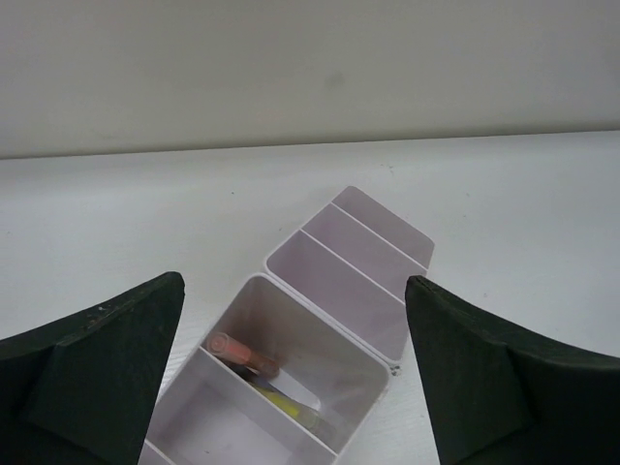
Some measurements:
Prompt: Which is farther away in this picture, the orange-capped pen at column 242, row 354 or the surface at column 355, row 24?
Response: surface at column 355, row 24

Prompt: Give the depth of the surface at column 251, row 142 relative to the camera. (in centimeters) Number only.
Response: 42.2

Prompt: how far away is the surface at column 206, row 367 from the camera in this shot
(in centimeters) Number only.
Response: 21.0

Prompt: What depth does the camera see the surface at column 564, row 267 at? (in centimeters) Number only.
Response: 43.9

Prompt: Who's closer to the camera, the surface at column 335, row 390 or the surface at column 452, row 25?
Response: surface at column 335, row 390

